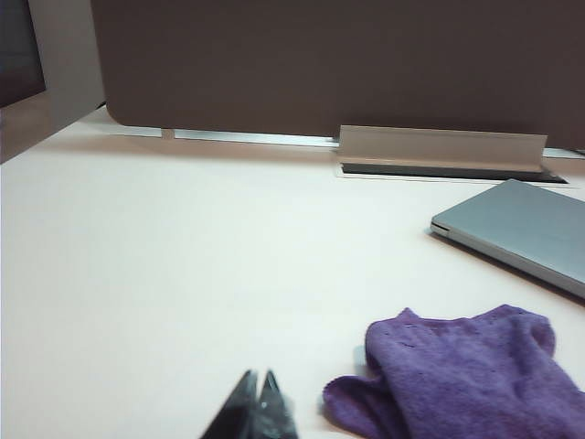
Operator: How far off is the rag at column 466, row 375 from whoever took this picture?
A. 27.2 cm B. 12.8 cm
Robot: A.
Operator: How far off is the spot at pixel column 109, row 140 from whoever took this picture?
A. 79.6 cm B. 149.9 cm
Robot: A.
Operator: How far off is the spot at pixel column 379, row 384 from whoever took this picture?
A. 16.9 cm B. 44.5 cm C. 27.4 cm D. 72.3 cm
Robot: C.
